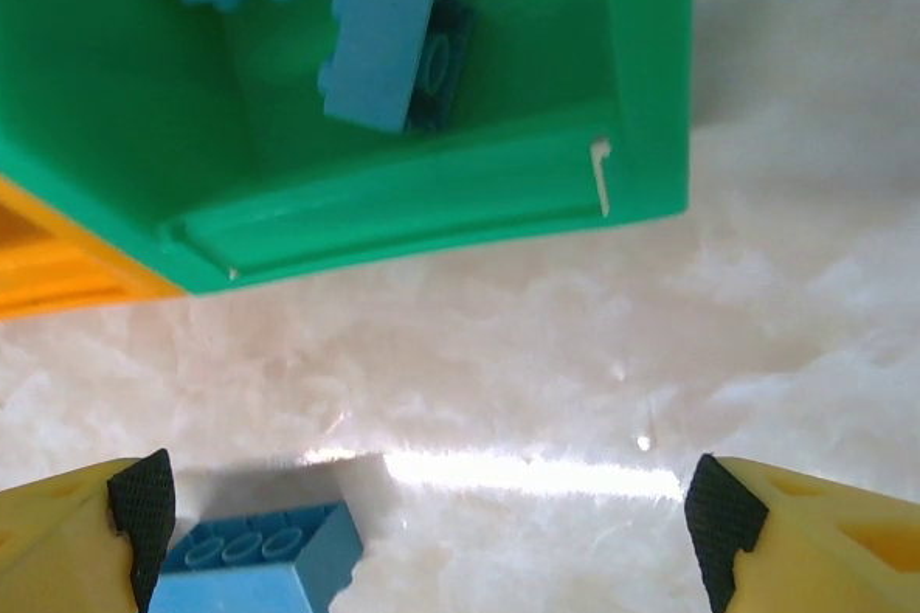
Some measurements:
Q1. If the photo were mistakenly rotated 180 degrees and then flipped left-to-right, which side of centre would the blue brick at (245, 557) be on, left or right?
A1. left

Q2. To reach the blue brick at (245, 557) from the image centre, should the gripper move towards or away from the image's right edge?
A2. away from

